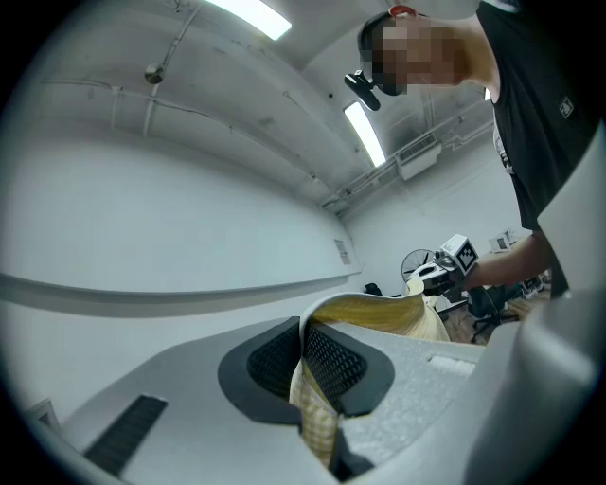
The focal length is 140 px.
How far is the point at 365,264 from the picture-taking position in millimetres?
3272

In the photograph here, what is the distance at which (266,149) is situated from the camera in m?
1.691

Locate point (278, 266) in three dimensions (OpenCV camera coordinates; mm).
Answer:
(-270, 260, 1559)

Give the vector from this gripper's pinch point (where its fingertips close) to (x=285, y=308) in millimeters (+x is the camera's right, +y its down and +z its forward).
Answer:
(-206, 673, 1398)

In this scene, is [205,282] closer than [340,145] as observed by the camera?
Yes

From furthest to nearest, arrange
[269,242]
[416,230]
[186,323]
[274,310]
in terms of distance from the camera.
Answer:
[416,230], [269,242], [274,310], [186,323]

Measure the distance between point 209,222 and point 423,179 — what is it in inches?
158.46

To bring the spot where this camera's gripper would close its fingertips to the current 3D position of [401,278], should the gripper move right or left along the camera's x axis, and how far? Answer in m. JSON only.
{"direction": "right", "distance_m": 2.112}

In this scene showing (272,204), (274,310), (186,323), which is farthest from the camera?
(272,204)

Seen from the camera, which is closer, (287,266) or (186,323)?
(186,323)

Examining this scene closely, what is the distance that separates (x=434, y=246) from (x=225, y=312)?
11.840 ft

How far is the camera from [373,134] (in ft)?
4.992

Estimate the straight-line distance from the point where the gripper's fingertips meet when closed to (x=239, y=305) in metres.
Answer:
1.317

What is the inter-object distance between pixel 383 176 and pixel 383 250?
1779mm

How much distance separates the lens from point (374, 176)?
275.5cm

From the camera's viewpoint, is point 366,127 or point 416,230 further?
point 416,230

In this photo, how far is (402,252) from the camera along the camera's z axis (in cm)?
273.9

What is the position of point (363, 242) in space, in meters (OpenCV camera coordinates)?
(1.467, -0.006, 3.360)

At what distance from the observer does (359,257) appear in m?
3.386

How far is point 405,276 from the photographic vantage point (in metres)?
2.450

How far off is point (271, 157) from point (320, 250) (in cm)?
162.7

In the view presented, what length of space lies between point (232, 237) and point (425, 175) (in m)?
3.948

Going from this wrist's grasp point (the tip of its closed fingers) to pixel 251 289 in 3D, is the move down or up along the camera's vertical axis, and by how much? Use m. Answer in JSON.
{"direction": "down", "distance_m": 0.368}

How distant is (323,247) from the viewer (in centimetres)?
245.1

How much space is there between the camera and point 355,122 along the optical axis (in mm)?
1342

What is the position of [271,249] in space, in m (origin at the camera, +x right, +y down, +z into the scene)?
(-0.361, 0.072, 1.589)

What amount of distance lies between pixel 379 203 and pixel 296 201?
2.064 metres
